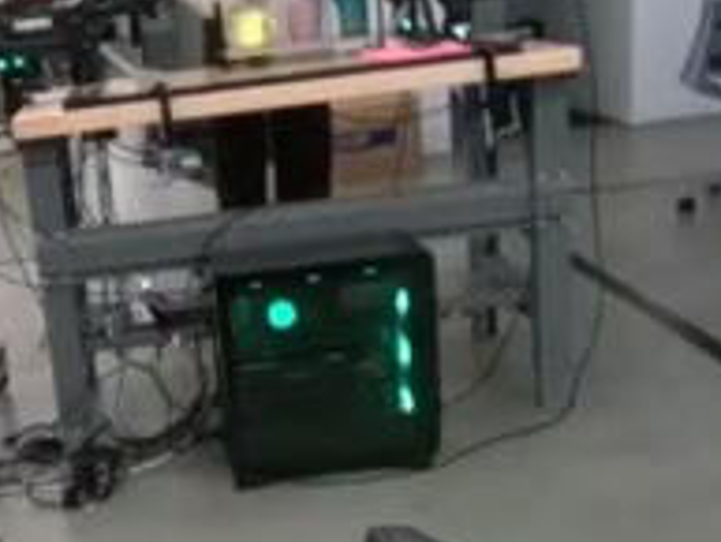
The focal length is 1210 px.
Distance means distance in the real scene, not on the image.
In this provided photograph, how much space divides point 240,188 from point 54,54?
54.8cm

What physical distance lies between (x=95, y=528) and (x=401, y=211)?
0.913 meters

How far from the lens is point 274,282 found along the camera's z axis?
253.1 cm

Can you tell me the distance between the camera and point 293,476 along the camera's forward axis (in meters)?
2.641

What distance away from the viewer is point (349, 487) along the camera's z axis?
2627 millimetres

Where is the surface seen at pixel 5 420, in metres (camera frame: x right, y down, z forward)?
(-0.902, 0.379, 2.982)

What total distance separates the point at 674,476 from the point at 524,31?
0.964 metres

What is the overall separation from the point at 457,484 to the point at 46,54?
1305 millimetres

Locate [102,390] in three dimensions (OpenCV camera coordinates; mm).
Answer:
(-638, 295, 2947)

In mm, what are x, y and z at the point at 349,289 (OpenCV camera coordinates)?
(-35, 41, 2553)

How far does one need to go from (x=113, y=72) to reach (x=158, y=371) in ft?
2.425

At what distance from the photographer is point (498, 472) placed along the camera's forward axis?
2660 millimetres

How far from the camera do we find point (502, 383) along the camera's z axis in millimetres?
3177

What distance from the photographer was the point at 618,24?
17.602ft

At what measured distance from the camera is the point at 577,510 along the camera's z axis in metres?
2.478

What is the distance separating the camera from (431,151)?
10.767ft

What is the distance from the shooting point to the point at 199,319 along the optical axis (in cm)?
277.5
